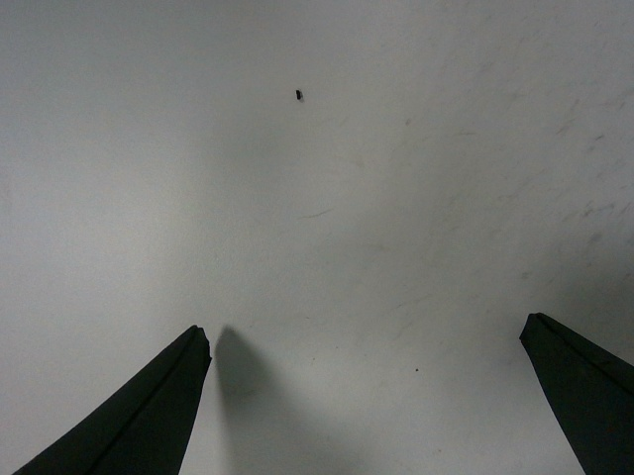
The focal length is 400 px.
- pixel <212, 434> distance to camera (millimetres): 105
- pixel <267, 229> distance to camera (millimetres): 104
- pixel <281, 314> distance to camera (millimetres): 104
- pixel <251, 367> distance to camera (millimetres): 105
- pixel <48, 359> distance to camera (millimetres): 109
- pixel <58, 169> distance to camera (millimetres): 109
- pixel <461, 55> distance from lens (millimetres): 106
